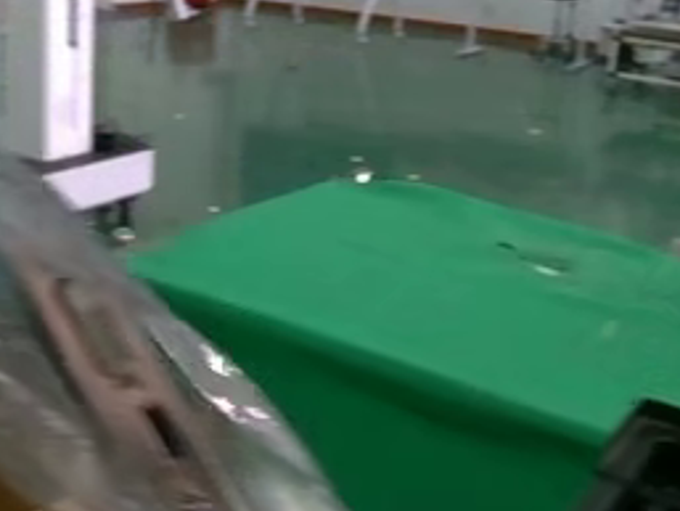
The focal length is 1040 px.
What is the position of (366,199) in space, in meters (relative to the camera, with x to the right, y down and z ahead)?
(0.039, -0.086, 1.585)

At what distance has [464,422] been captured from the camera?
102.3 cm

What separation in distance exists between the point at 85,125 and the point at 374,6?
4567 mm

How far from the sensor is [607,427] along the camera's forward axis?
37.65 inches

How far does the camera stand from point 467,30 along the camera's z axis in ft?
23.932

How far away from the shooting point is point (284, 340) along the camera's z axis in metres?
1.122

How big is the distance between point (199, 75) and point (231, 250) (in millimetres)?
4756

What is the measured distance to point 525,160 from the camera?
477.0 centimetres

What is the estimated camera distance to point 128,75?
5767 millimetres

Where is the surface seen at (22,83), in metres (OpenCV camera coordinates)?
(-0.985, -0.534, 3.157)

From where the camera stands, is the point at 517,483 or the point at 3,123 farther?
the point at 3,123

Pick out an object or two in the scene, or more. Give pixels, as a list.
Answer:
- graphics card (144, 422)
- bag (9, 324)

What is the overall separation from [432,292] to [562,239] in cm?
31.6

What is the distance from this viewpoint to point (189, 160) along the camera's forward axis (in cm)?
432.4

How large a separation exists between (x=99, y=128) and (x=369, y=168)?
131.2 cm

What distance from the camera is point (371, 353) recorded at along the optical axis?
1076 mm
